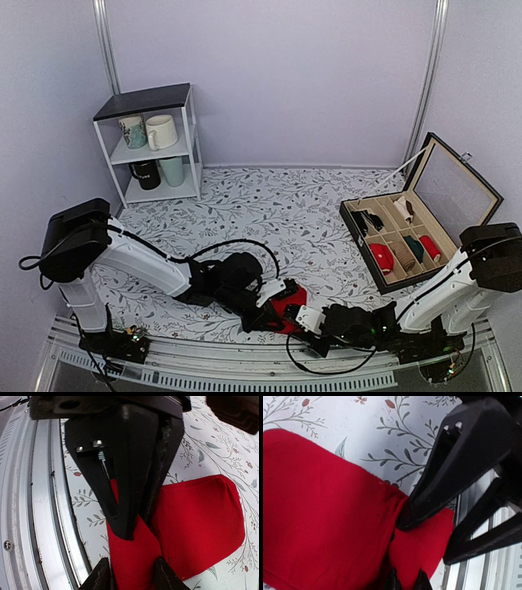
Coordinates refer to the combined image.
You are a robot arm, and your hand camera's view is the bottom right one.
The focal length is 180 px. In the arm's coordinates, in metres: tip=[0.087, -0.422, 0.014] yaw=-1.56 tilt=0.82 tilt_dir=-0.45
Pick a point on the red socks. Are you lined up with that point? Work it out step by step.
Red socks: pixel (319, 523)
Spot straight below the gripper: (397, 574)
Offset right in the picture ≈ -0.050 m
Offset up in the picture ≈ 0.031 m
Picture right, in the arm's axes = (cos(yaw), sin(yaw)) = (cos(-1.56), sin(-1.56)) = (0.011, -1.000)
Picture up, in the arm's axes = (-sin(yaw), cos(yaw)) = (1.000, 0.011)
Move = offset right * picture right + offset up * picture up = -0.050 * (0.011, -1.000) + 0.031 * (1.000, 0.011) = (0.030, 0.050) m
Target = tip + move = (0.087, -0.422) + (0.030, 0.050) = (0.117, -0.372) m
Distance to move = sqrt(0.030^2 + 0.050^2) = 0.058 m
Lined up (within 0.02 m)? 0.058 >= 0.02, so no
